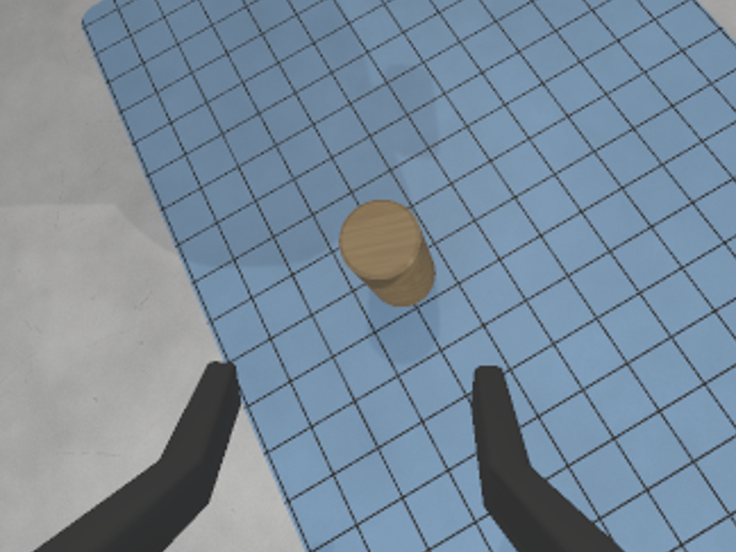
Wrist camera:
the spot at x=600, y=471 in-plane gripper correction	right: 87 millimeters; down: 90 millimeters
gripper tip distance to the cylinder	68 millimeters
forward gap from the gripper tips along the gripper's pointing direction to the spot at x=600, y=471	48 millimeters
